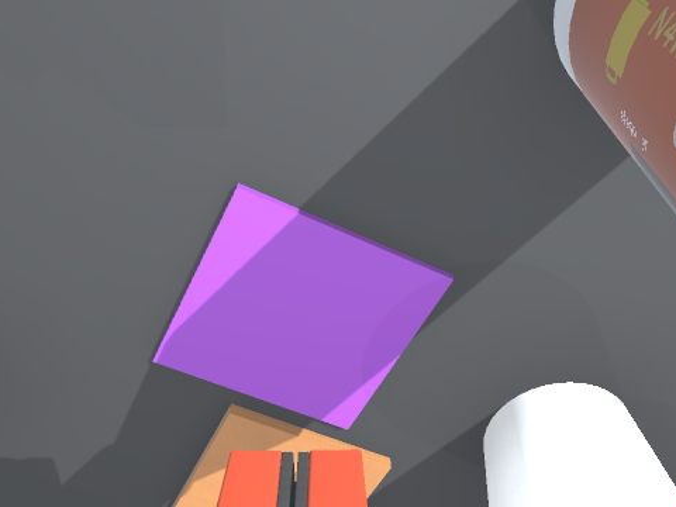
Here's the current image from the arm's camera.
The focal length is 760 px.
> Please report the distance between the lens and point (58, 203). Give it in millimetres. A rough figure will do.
around 219 millimetres
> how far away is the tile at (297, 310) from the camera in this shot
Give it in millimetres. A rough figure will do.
around 237 millimetres
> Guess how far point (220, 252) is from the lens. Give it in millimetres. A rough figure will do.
around 226 millimetres
